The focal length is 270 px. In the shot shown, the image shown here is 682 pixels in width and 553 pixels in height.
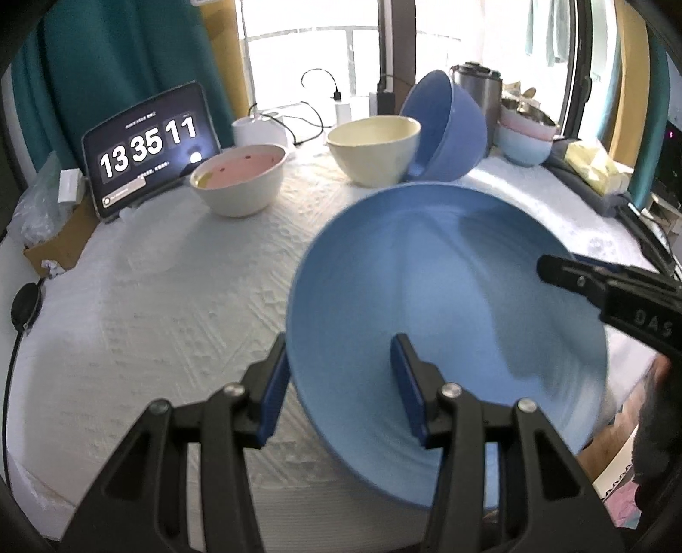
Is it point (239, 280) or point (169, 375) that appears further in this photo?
point (239, 280)

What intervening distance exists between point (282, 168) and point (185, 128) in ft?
0.813

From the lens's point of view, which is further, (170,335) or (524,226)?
(170,335)

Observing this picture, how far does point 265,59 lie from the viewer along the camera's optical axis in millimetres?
1309

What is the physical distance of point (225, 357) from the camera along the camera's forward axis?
17.4cm

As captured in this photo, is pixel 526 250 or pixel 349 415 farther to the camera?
pixel 526 250

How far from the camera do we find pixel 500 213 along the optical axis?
16.4 cm

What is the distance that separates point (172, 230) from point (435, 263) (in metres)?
0.303

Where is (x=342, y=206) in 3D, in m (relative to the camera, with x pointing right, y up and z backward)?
(0.002, 0.079, -0.291)

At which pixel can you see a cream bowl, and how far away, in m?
(373, 150), 0.259 m

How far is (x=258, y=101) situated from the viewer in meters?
1.563

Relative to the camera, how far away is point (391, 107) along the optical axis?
1.296ft

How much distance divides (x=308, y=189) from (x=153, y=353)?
10.11 inches

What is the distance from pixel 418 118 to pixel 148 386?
0.444m

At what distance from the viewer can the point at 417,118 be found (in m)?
0.322

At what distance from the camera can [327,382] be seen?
0.102 m

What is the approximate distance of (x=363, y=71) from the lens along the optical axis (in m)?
1.561

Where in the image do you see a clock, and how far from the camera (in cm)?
(149,146), 31.3 cm

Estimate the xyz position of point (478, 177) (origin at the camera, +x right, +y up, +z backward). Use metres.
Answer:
(0.201, 0.144, -0.331)
